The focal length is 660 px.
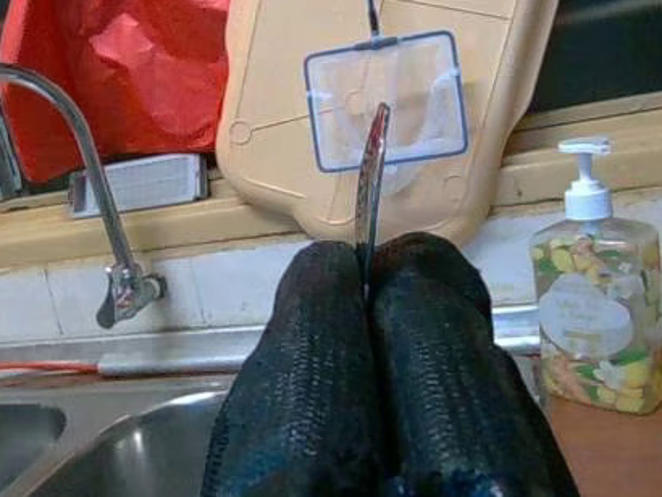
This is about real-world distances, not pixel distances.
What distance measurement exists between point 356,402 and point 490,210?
0.527m

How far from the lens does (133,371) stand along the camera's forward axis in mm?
663

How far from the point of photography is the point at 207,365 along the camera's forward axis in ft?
2.084

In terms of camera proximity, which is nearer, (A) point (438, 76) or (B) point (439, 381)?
(B) point (439, 381)

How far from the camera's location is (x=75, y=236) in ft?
2.325

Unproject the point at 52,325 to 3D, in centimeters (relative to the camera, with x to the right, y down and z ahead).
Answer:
(-31.8, 8.7, 73.6)

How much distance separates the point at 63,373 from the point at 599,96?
1.995 feet

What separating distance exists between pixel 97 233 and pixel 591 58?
1.727 ft

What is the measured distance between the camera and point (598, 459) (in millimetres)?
406

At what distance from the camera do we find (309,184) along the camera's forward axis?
0.592 meters

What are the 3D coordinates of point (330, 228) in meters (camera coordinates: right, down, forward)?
(-0.002, -0.019, 0.592)

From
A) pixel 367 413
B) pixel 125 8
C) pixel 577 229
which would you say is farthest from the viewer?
pixel 125 8

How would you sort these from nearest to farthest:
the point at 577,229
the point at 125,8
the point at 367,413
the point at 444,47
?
the point at 367,413
the point at 577,229
the point at 444,47
the point at 125,8

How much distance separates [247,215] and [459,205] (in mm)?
211

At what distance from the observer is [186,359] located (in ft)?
2.120

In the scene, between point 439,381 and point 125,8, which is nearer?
point 439,381

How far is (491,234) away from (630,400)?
0.182 m

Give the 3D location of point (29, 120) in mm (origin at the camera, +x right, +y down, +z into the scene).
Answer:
(-315, -134, 656)

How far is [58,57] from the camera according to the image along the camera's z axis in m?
0.655

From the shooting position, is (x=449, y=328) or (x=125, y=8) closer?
(x=449, y=328)

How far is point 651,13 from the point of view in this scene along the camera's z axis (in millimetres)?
558

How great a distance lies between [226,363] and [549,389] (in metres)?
0.297

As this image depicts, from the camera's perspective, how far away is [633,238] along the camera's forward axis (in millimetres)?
419
